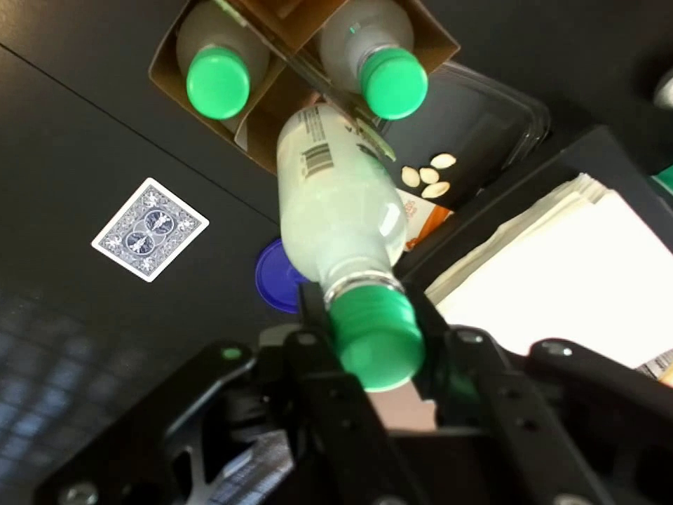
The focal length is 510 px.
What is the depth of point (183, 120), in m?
0.380
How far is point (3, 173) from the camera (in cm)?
40.1
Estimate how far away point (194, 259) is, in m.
0.453
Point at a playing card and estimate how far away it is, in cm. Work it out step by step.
Pixel: (155, 225)
Edges: (121, 208), (176, 256)
Size in pixels = √((176 − 121)² + (256 − 208)²) = 73 px
Real size ≈ 6.2 cm
Distance = focal length × real size / size in pixels = 510 × 6.2 / 73 = 43.3 cm
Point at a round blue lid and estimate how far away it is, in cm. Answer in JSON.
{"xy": [280, 278], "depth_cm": 46.3}
